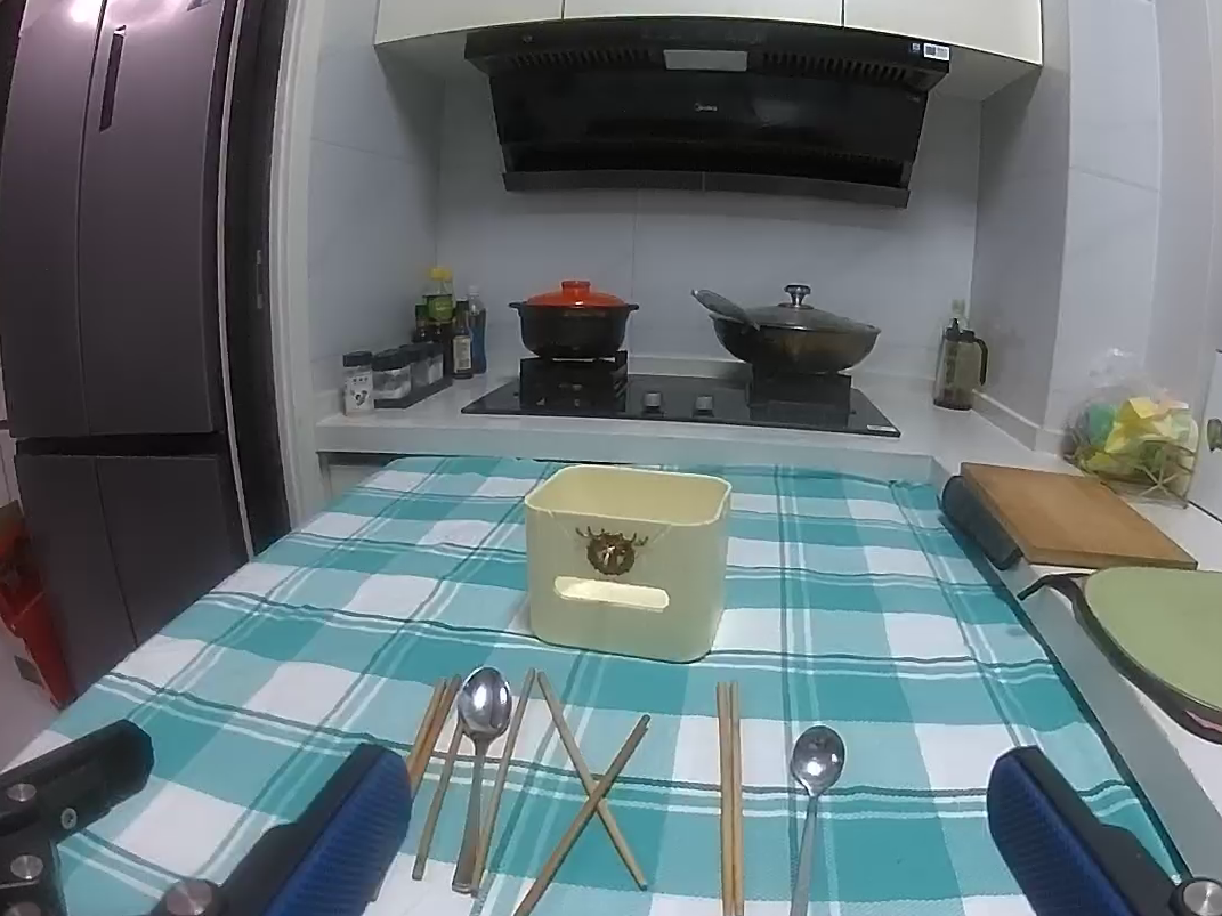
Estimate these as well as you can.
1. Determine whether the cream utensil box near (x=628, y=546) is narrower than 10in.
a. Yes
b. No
a
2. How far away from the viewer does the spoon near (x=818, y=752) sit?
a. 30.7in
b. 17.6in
b
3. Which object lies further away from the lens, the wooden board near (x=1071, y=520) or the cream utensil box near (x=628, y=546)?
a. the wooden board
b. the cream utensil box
a
